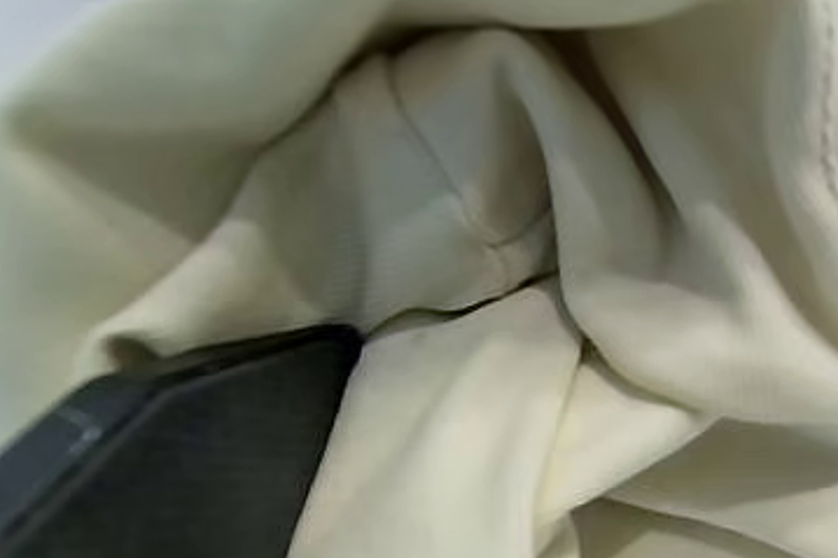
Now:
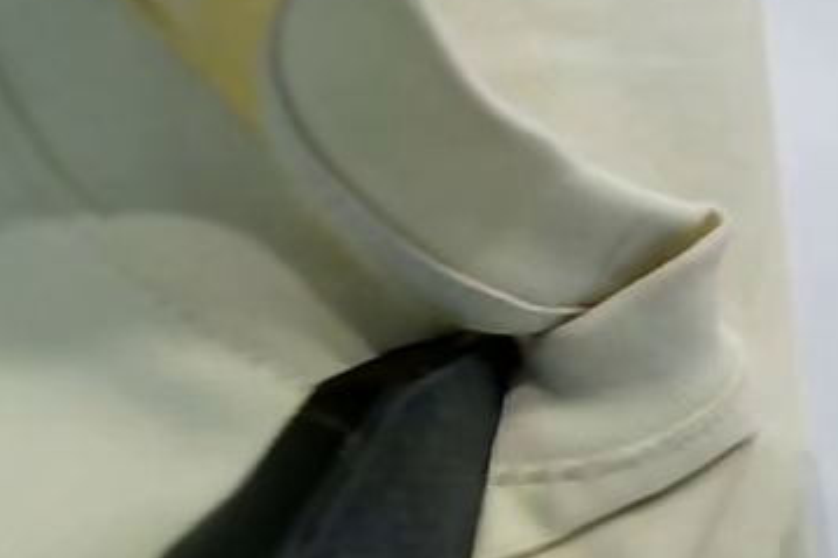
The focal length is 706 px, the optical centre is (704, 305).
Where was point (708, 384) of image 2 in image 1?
moved
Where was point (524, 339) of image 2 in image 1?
moved
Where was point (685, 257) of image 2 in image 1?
moved
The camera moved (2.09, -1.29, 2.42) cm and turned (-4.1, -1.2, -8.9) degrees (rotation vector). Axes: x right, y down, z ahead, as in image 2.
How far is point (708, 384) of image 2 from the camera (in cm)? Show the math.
In image 1: it moved, so can't triangulate
Estimated depth ≈ 9.7 cm
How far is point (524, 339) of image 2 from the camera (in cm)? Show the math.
In image 1: it moved, so can't triangulate
Estimated depth ≈ 9.1 cm
